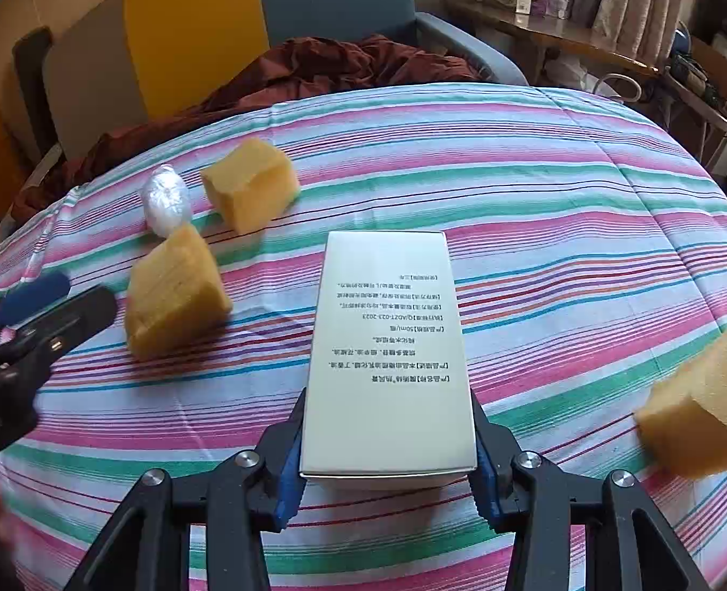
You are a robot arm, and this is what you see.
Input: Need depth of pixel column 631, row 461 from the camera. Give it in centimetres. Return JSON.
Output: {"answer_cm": 11.0}
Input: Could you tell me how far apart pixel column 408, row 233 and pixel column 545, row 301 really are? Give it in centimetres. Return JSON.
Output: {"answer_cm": 9.5}
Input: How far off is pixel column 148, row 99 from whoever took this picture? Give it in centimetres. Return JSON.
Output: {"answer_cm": 63.3}
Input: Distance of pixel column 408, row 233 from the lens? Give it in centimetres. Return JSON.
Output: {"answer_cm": 13.3}
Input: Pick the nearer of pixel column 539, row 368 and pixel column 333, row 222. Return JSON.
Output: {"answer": "pixel column 539, row 368"}
